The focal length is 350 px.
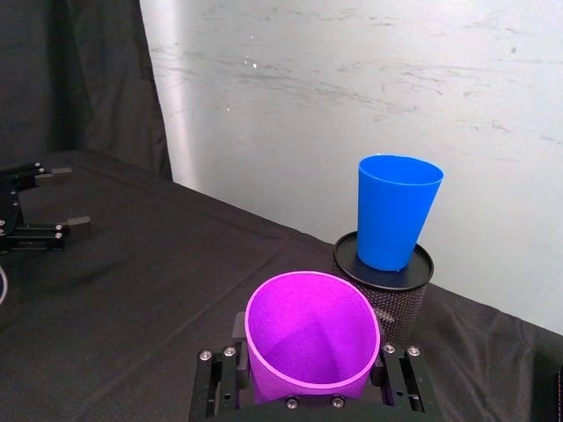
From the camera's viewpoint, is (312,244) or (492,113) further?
(492,113)

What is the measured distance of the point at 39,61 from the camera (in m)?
0.70

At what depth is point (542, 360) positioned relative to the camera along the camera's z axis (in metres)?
0.33

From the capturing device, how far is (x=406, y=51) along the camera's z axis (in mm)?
600

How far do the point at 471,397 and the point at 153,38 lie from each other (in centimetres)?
101.4

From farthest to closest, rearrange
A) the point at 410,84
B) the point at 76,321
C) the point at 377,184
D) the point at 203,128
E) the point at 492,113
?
1. the point at 203,128
2. the point at 410,84
3. the point at 492,113
4. the point at 76,321
5. the point at 377,184

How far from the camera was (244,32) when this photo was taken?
2.512ft

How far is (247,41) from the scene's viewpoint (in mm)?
771

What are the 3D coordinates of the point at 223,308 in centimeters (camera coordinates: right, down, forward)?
(-6.2, 10.4, 37.3)

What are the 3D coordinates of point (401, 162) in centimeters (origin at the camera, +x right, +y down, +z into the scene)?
(10.1, -4.1, 29.0)

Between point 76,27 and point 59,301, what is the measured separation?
643 mm

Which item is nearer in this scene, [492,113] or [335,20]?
[492,113]

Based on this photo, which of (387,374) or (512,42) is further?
(512,42)

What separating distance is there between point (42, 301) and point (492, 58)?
0.70m

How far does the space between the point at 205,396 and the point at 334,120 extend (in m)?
0.67

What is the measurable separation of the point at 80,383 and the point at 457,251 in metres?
0.66

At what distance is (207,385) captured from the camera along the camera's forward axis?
125 mm

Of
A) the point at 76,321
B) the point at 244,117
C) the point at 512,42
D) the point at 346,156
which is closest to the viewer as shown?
the point at 76,321

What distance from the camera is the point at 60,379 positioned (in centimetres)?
29.1

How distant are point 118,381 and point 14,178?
22.2 cm

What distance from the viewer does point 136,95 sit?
85.1 cm

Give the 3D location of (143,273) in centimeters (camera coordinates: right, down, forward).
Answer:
(-16.5, 7.5, 41.5)

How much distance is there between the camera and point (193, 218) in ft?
1.74
